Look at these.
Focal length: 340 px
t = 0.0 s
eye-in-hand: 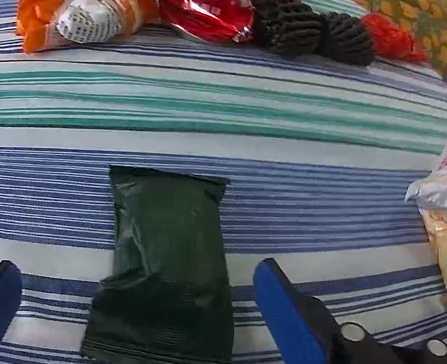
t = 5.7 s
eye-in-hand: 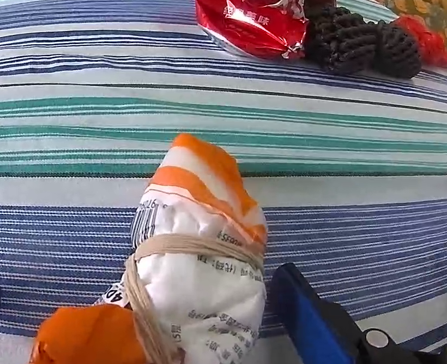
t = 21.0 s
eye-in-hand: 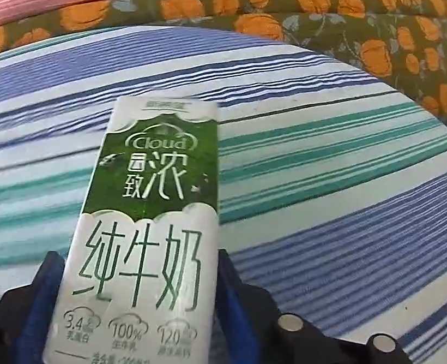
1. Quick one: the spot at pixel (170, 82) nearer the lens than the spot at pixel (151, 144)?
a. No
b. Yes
a
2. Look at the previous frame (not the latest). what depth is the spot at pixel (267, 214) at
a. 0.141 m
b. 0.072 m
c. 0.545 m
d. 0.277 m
a
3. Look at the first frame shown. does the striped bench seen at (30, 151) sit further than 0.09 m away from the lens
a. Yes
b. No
a
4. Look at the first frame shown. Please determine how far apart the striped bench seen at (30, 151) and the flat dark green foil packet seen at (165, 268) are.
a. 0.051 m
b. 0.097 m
b
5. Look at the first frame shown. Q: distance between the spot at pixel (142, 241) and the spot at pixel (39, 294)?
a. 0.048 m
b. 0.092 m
a
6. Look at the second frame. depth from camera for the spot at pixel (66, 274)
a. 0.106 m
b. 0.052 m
a
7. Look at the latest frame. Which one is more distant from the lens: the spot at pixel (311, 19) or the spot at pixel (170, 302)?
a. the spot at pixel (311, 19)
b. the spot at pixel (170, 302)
a
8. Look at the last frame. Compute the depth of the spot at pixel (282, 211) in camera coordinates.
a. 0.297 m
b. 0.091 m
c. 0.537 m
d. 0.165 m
d
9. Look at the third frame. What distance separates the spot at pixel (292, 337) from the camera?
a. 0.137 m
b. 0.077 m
b
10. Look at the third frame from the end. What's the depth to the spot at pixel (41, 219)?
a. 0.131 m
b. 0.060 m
a
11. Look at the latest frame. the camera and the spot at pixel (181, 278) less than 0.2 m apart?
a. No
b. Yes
b
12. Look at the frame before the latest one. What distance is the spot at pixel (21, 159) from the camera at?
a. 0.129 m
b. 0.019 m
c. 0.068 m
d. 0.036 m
a
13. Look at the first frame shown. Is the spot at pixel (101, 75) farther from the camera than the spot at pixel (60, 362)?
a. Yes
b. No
a
